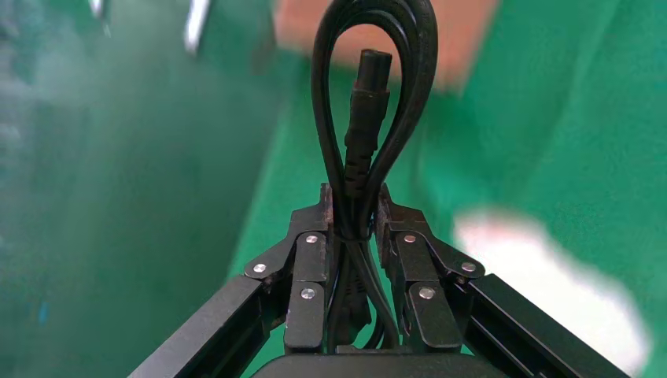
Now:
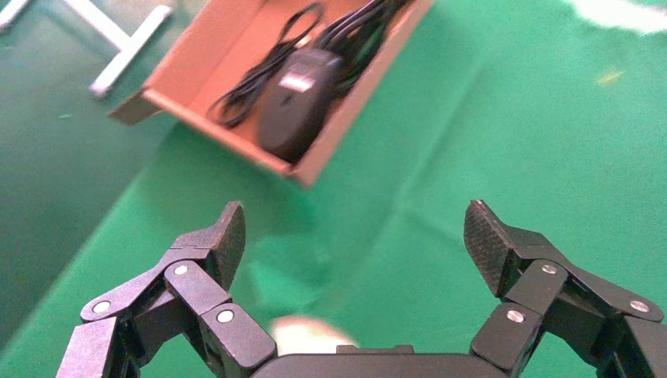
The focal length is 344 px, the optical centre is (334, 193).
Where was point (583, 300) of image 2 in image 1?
on the gripper
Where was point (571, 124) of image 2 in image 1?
out of view
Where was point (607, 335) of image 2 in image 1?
on the gripper
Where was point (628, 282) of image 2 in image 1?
out of view
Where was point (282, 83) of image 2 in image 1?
out of view
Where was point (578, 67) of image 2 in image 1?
out of view
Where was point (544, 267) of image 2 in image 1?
on the gripper
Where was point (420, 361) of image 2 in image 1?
on the gripper
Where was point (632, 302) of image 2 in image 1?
on the gripper
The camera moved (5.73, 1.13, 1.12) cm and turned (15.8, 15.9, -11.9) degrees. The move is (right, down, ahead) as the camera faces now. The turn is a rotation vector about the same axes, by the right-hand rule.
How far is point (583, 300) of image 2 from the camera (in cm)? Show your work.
In image 1: it moves with the camera, so can't triangulate
Depth by eye ~ 9.9 cm
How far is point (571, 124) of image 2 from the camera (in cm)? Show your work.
In image 1: out of view, so can't triangulate
Depth by eye ~ 28.1 cm
